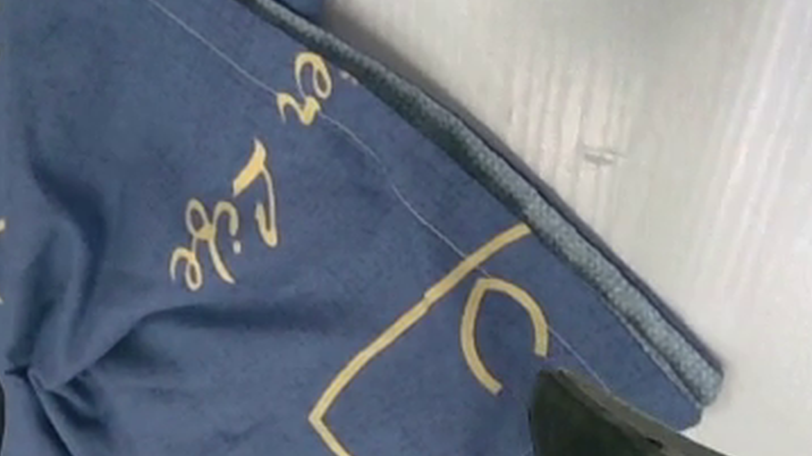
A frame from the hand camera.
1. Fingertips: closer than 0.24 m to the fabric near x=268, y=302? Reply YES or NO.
YES
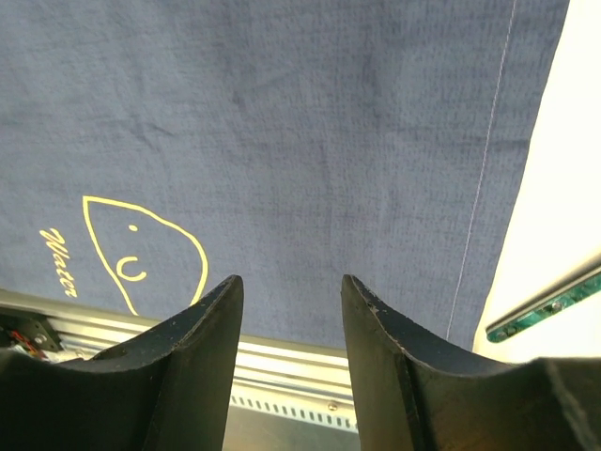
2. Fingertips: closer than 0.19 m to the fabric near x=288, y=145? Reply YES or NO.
YES
